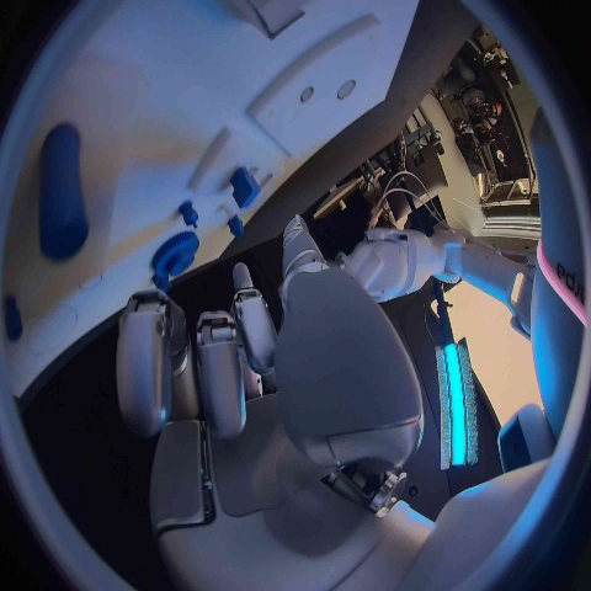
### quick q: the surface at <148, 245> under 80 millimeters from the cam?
No

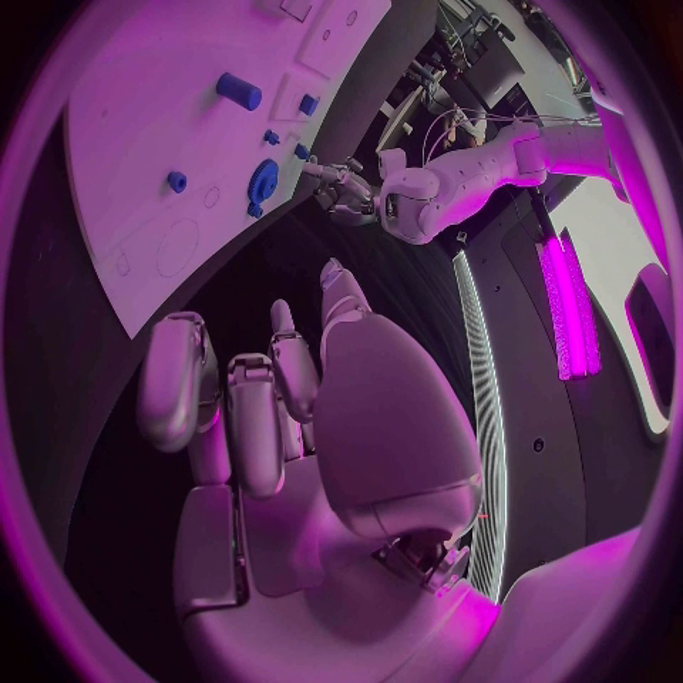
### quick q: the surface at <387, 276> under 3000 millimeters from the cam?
Yes

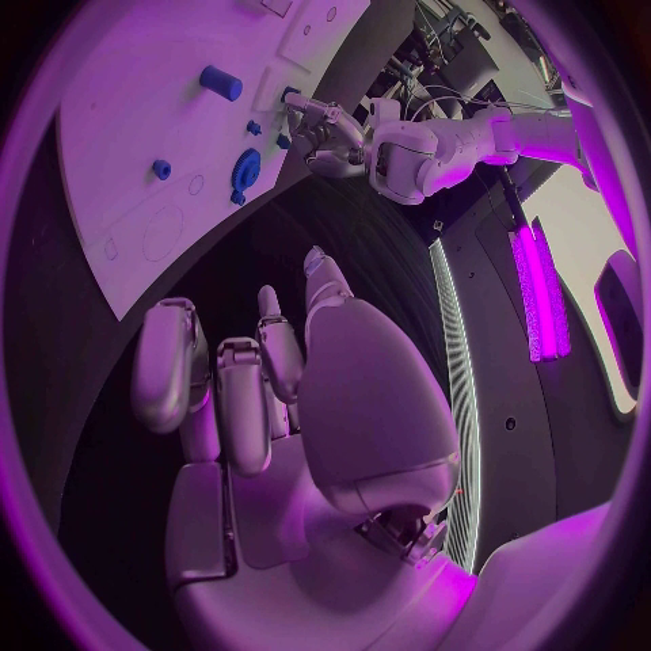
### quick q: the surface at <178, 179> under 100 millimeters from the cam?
No

